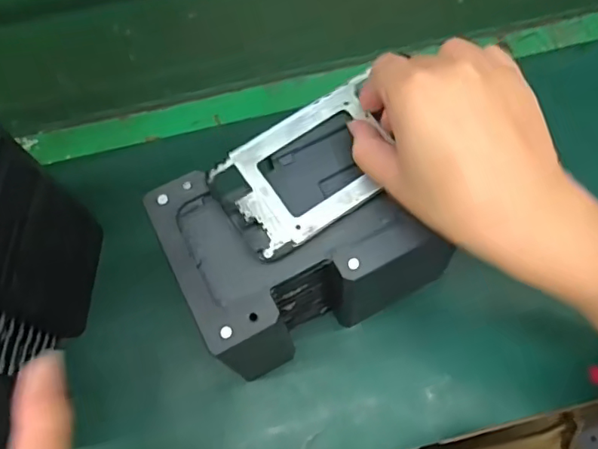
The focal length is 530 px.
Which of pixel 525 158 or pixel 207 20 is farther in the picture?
pixel 207 20

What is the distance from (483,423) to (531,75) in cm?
33.8

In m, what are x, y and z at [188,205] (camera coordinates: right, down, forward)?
(-0.069, -0.012, 0.332)

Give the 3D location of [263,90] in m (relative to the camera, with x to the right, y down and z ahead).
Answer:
(-0.035, -0.132, 0.525)

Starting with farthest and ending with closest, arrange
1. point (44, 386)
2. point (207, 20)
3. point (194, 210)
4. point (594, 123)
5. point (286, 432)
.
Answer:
1. point (207, 20)
2. point (594, 123)
3. point (286, 432)
4. point (194, 210)
5. point (44, 386)

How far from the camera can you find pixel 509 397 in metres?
0.403

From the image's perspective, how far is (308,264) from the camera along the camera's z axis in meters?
0.317

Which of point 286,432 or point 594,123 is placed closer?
point 286,432

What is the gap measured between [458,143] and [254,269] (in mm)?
137

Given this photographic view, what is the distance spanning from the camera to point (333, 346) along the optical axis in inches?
16.41

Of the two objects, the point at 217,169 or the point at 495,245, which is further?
the point at 217,169

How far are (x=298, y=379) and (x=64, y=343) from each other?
188 mm

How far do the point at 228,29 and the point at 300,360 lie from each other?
14.17 inches

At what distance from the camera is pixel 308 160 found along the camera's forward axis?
340mm

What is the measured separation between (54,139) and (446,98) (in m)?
0.402

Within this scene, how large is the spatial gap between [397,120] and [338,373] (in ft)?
0.713

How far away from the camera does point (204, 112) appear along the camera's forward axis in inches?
20.36

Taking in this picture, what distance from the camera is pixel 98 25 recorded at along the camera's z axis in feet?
1.962

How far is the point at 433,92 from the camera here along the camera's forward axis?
25.5cm

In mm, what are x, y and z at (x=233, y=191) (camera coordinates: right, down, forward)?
(-41, -21, 332)

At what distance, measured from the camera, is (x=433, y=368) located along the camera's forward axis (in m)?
0.409

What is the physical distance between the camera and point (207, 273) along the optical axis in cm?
31.6

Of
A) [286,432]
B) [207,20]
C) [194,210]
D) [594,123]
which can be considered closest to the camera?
[194,210]
